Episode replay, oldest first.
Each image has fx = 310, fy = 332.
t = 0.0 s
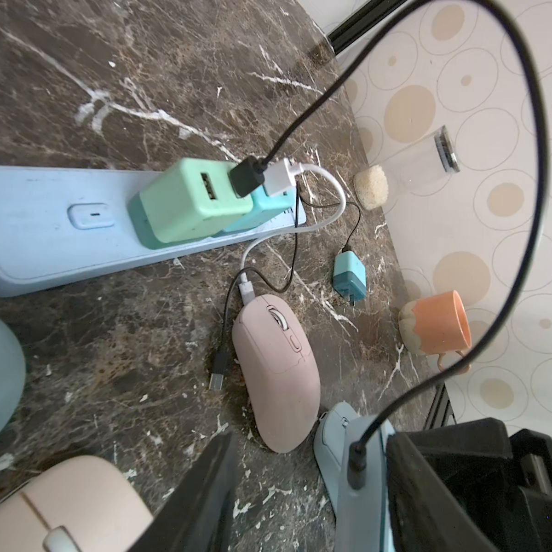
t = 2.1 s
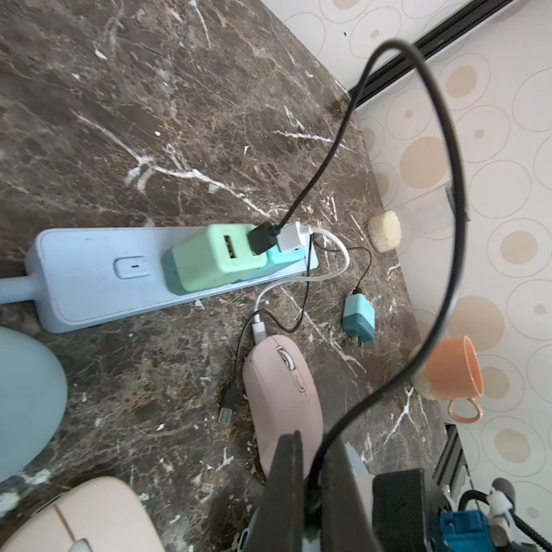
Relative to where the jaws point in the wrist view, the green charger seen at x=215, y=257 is 0.025m up.
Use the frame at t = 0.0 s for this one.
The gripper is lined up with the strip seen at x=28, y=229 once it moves 0.108m left and 0.049m up.
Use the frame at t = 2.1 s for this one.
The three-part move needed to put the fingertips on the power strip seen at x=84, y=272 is 0.107m left, 0.022m up and 0.071m forward.
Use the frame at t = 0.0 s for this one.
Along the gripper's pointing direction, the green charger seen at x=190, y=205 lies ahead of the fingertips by 0.069m.
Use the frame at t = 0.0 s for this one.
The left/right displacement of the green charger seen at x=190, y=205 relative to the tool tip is 0.050m left.
